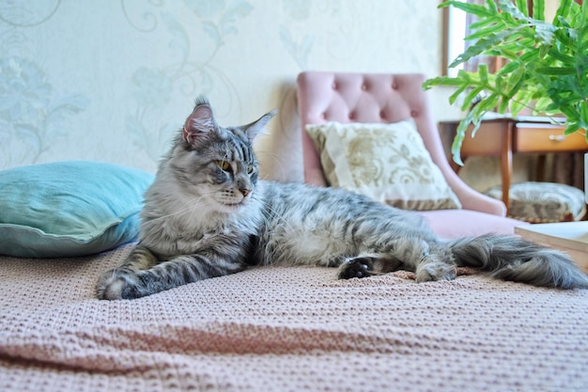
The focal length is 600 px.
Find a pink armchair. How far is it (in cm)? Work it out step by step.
Location: (394, 109)
Endpoints: (305, 71), (512, 231)
Apparent size = sqrt((512 - 305)**2 + (231 - 71)**2) = 262 px
True size ~ 85.3 cm
Distance = focal length * true size / apparent size = 600 * 85.3 / 262 = 195.3 cm
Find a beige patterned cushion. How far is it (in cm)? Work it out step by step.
Location: (383, 164)
Endpoints: (306, 131), (460, 204)
Apparent size = sqrt((460 - 306)**2 + (204 - 131)**2) = 170 px
True size ~ 49.7 cm
Distance = focal length * true size / apparent size = 600 * 49.7 / 170 = 175.4 cm
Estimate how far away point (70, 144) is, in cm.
170.4
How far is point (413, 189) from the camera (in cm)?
171.3
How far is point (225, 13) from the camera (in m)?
1.840
